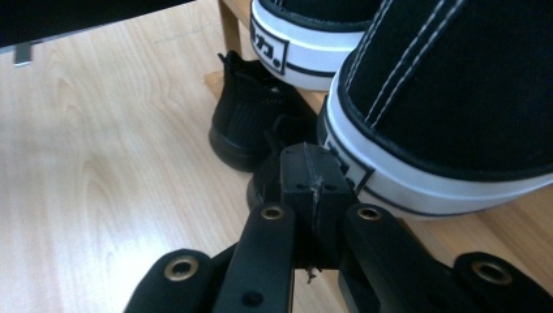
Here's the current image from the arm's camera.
**Can you tell me whether pixel x=54, y=127 or pixel x=377, y=211 is closer to the camera?**
Pixel x=377, y=211.

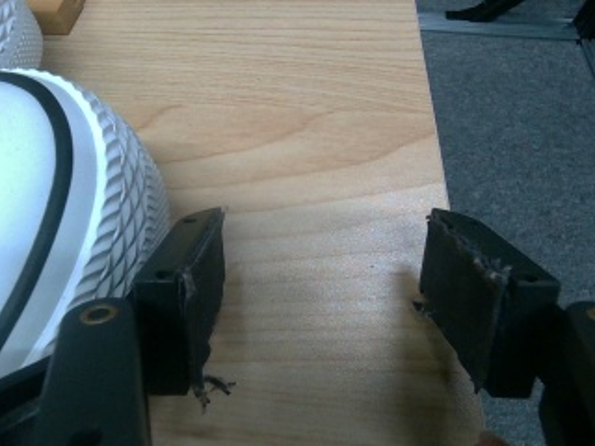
**Can you tell me whether pixel x=577, y=43 or pixel x=389, y=266 is closer to the camera?**
Pixel x=389, y=266.

